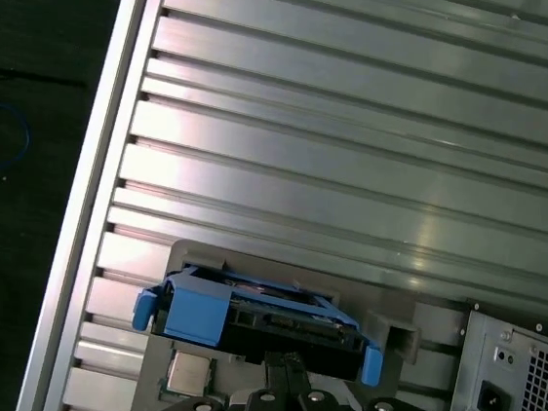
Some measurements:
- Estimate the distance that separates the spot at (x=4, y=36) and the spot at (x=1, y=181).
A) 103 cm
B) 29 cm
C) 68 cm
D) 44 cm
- D)
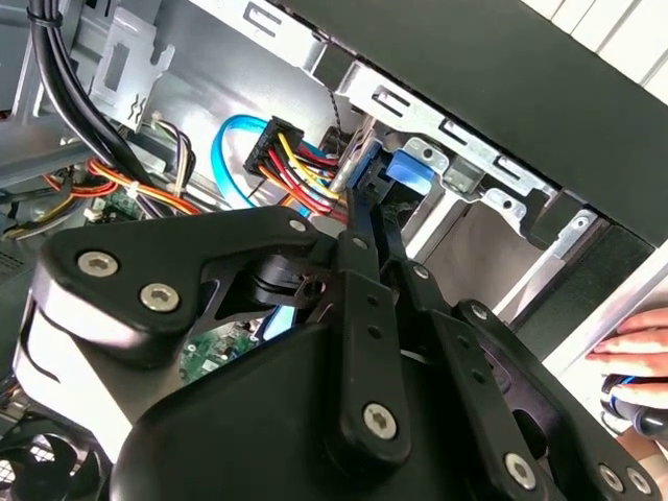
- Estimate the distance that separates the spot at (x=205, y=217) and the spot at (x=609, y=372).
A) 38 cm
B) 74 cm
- A)
